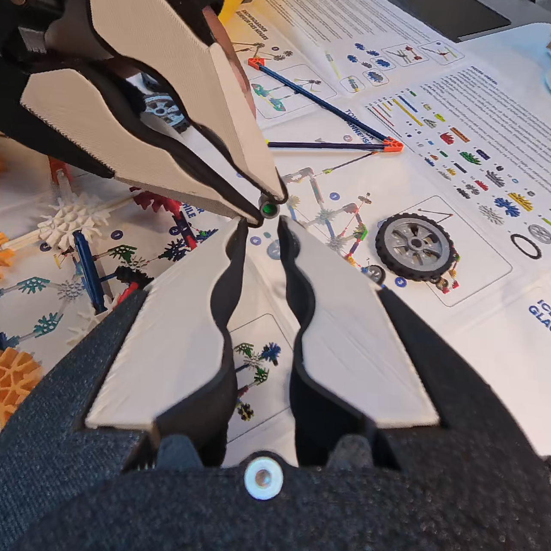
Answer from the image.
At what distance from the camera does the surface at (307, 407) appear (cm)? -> 7.5 cm.
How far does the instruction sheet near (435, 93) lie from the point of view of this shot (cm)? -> Roughly 28.8 cm.
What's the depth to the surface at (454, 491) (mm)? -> The depth is 57 mm.
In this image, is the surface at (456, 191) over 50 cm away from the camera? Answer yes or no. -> no
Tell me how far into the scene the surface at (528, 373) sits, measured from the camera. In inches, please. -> Roughly 7.0 in from the viewpoint.
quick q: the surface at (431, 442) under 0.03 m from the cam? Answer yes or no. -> no
